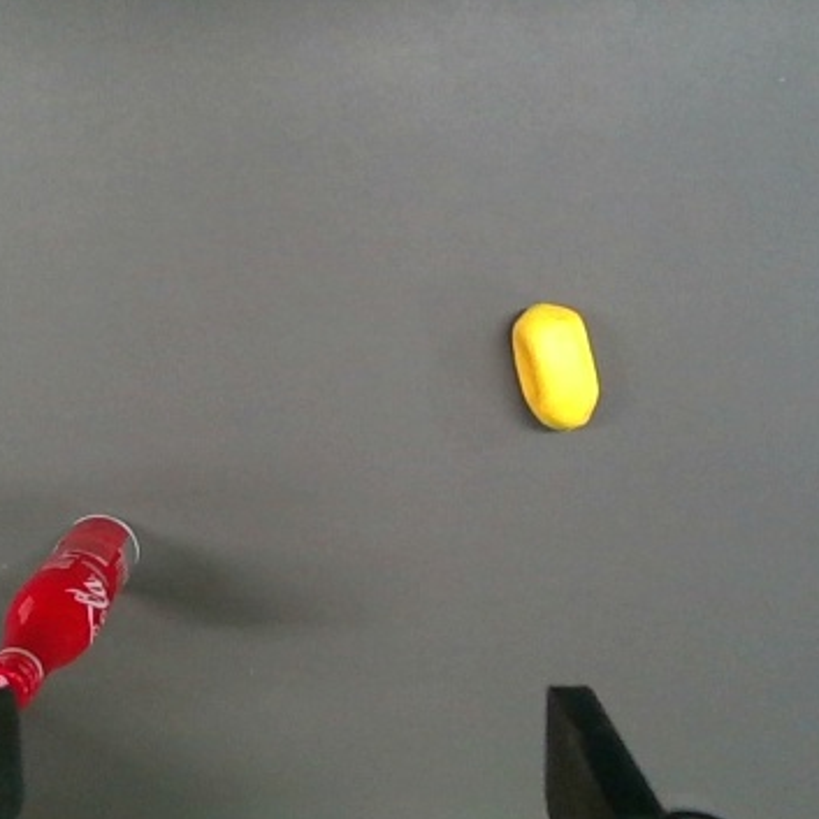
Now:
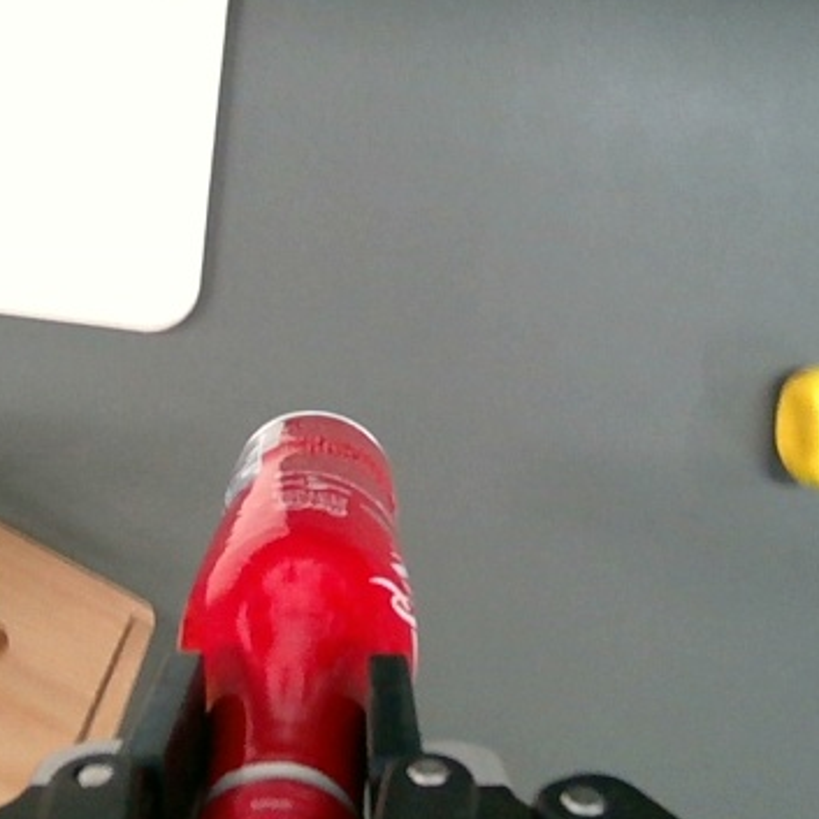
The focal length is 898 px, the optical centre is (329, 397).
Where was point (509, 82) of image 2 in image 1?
[153, 78]
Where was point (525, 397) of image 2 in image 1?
[252, 388]
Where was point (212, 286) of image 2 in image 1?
out of view
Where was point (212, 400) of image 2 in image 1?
out of view
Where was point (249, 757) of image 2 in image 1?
out of view
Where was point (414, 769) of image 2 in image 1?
on the gripper
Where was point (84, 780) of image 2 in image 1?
on the gripper
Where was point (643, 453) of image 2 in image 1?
[389, 423]
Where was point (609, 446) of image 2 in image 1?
[351, 422]
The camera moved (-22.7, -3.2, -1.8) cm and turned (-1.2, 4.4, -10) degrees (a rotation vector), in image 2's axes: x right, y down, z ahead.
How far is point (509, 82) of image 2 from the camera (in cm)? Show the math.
Same point in image 1: (153, 78)
Lens distortion: small
Without the rotation = (153, 78) rotated by (1.2, -4.4, 10) degrees = (140, 19)
Disparity in x = 140 - 509 = -369 px
Pixels from centre = 140 - 329 = -189 px
Depth = (focal length · move right - pixels from centre · move ahead) / disparity = (898 · (-22.7) - (-189) · (-1.8)) / (-369) = (-20384.6 - 340.2) / (-369) = -20724.8 / (-369) = 56.2 cm
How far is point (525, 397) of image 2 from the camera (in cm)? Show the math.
Same point in image 1: (252, 388)
Lens distortion: small
Without the rotation = (252, 388) rotated by (1.2, -4.4, 10) degrees = (187, 350)
Disparity in x = 187 - 525 = -338 px
Pixels from centre = 187 - 329 = -142 px
Depth = (focal length · move right - pixels from centre · move ahead) / disparity = (898 · (-22.7) - (-142) · (-1.8)) / (-338) = (-20384.6 - 255.6) / (-338) = -20640.2 / (-338) = 61.1 cm
